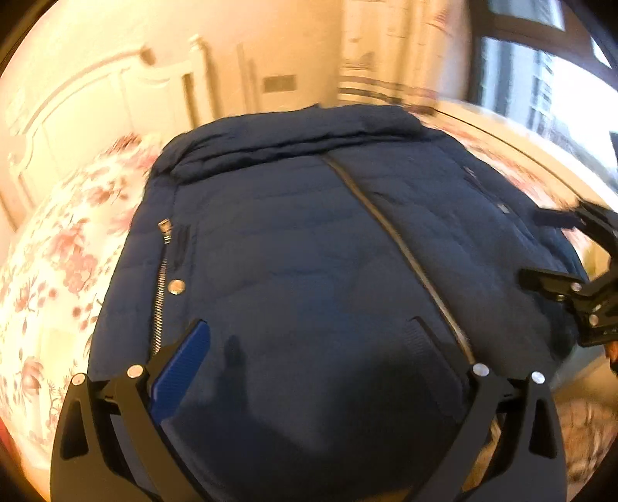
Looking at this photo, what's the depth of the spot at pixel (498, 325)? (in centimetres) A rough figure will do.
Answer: 12 cm
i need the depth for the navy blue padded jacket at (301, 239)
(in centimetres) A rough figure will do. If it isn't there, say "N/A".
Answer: 19 cm
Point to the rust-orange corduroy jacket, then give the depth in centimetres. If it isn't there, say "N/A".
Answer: N/A
